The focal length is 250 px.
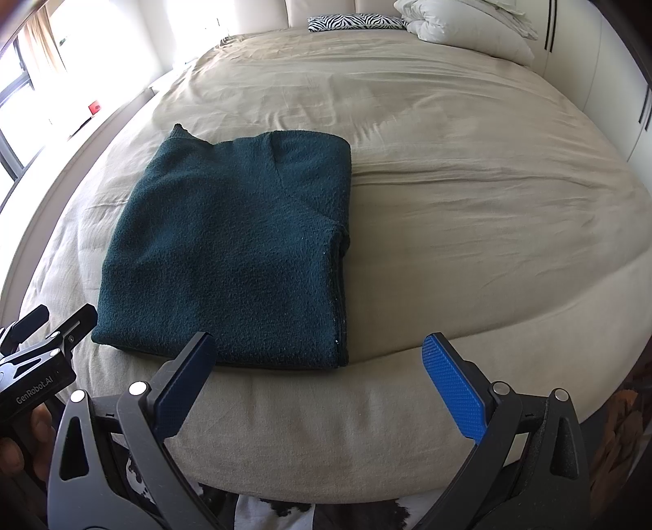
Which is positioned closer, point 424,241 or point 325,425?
point 325,425

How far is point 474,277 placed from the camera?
0.160 m

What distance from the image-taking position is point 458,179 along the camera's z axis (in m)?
0.205

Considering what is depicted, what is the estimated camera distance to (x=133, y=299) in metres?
0.161

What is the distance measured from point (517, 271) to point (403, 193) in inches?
4.72

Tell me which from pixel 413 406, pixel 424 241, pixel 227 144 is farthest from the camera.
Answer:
pixel 227 144

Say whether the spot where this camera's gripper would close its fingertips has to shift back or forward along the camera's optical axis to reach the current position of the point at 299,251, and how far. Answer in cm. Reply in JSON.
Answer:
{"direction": "forward", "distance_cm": 3.9}

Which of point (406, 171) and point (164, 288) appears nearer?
point (164, 288)

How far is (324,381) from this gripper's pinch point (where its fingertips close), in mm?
45

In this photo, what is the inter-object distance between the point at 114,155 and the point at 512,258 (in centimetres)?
60.7

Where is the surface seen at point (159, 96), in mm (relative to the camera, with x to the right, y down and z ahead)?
(-481, -501, 528)

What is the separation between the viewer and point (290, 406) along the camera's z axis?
141mm

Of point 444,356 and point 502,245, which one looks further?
point 502,245

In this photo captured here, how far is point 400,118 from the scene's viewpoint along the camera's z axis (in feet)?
0.894

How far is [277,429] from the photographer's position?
13.4 centimetres

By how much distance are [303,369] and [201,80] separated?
77.0 cm

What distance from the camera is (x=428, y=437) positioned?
0.377ft

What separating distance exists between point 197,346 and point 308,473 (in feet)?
0.362

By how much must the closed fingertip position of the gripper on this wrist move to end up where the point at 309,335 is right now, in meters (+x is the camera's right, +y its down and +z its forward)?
(-0.006, 0.007, 0.012)

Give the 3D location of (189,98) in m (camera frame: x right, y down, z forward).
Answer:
(-0.293, -0.371, 0.429)

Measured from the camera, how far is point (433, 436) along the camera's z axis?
115mm

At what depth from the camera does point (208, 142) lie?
0.271 meters

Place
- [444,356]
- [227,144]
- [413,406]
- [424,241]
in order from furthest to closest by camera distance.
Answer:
[227,144] > [424,241] > [413,406] > [444,356]

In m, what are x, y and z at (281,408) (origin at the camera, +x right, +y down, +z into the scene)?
(-0.023, 0.096, 0.141)

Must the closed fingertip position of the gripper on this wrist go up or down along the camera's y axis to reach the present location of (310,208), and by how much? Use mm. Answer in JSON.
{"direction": "up", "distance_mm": 76}

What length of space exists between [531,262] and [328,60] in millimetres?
596

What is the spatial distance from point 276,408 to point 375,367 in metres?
0.070
